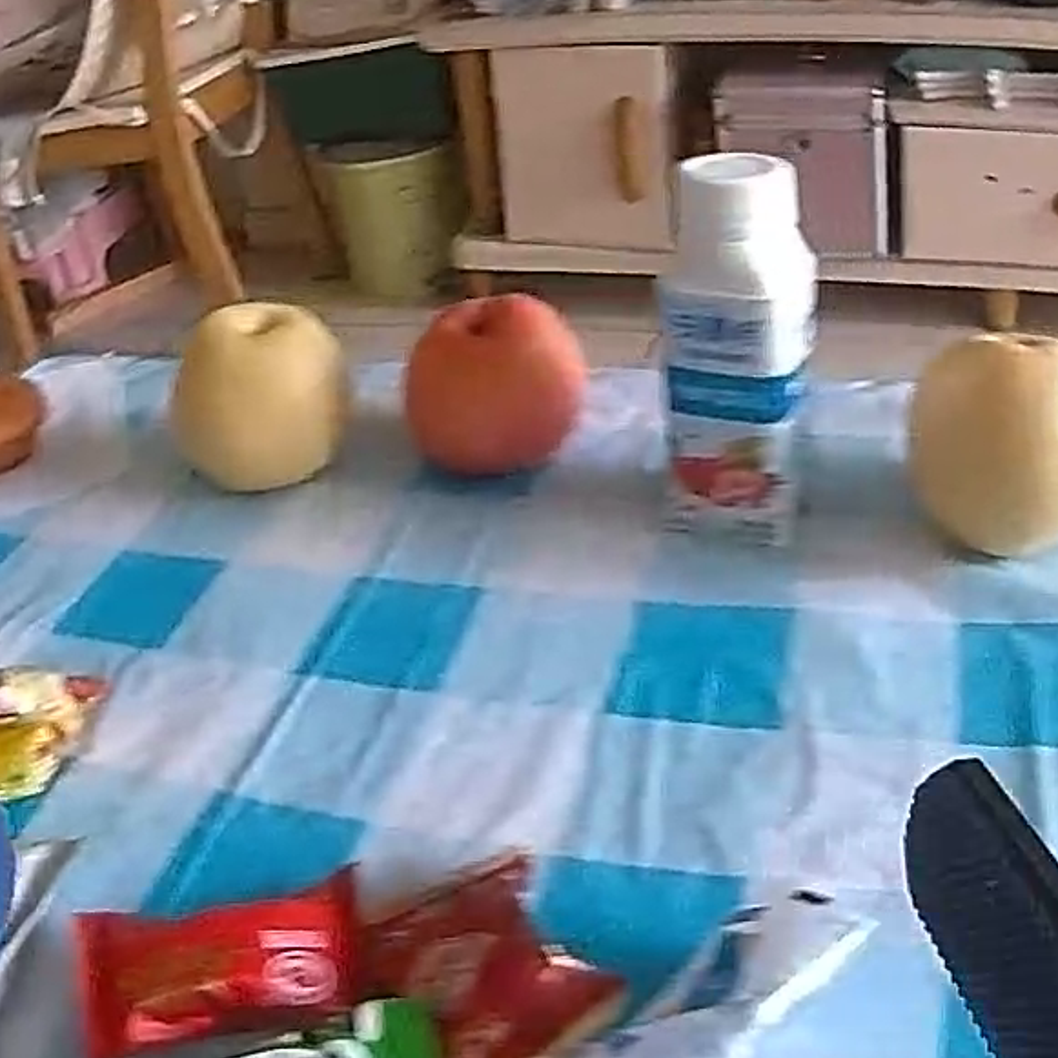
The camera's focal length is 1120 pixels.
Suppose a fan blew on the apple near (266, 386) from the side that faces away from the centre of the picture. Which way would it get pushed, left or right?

right

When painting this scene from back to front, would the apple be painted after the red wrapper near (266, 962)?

no

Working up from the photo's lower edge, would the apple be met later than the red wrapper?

yes

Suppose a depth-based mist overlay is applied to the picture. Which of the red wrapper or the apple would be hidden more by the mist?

the apple

